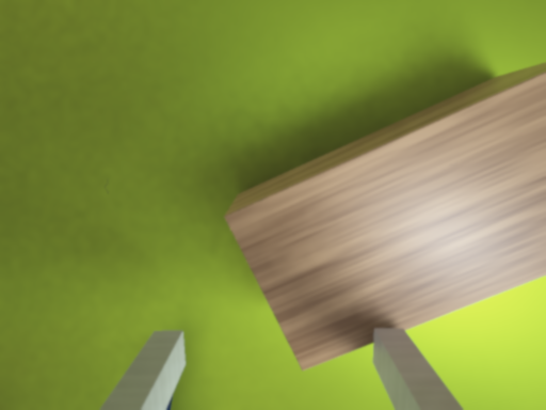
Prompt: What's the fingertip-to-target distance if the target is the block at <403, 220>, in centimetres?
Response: Measured at the fingertips, my distance to the block at <403, 220> is 5.5 cm.

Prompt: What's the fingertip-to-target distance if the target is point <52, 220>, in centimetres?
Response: Measured at the fingertips, my distance to point <52, 220> is 10.8 cm.

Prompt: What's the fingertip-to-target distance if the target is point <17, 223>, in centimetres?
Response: Measured at the fingertips, my distance to point <17, 223> is 12.1 cm.

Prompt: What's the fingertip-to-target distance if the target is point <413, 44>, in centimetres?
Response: Measured at the fingertips, my distance to point <413, 44> is 11.9 cm.

